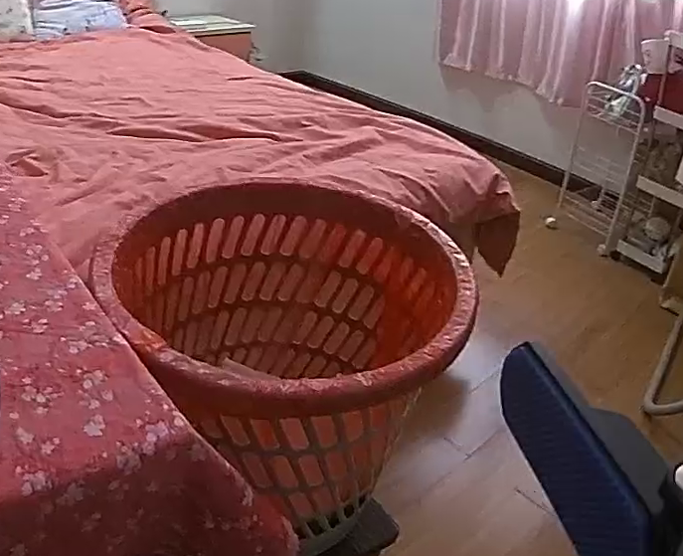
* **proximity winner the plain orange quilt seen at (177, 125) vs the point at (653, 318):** plain orange quilt seen at (177, 125)
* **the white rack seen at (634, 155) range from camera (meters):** 1.93
